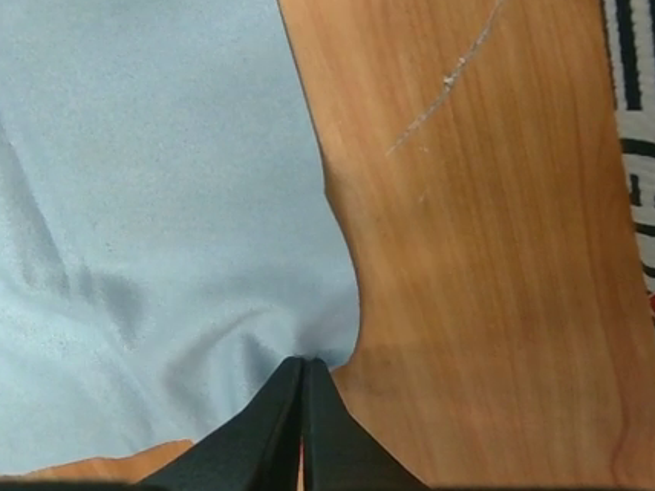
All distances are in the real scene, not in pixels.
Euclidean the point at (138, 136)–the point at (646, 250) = 0.100 m
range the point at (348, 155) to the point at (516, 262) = 0.039 m
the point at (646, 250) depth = 0.081 m
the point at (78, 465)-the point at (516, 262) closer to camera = the point at (516, 262)
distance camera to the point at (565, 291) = 0.130 m
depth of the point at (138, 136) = 0.138 m
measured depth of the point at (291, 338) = 0.147 m
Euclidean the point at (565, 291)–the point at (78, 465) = 0.135 m
